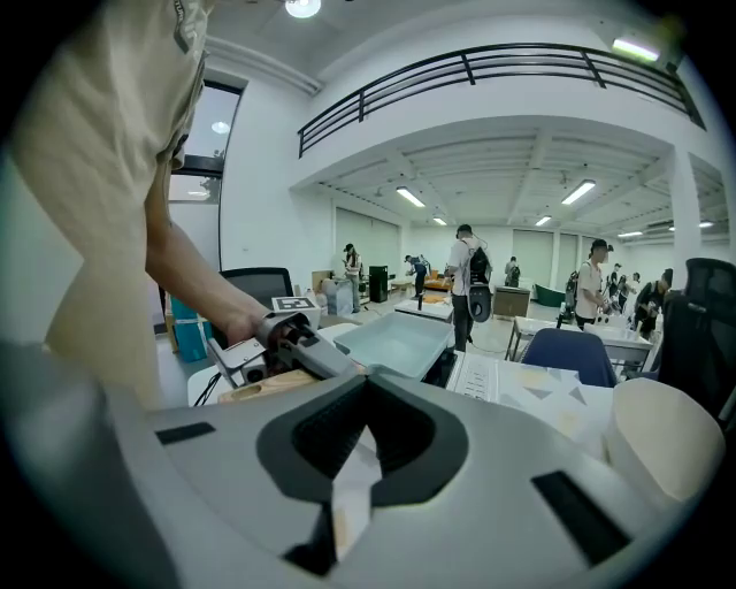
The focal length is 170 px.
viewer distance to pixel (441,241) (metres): 5.10
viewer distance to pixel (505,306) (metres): 3.37
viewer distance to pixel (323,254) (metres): 3.70
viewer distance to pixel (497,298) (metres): 3.49
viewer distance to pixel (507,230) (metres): 4.39
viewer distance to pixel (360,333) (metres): 0.35
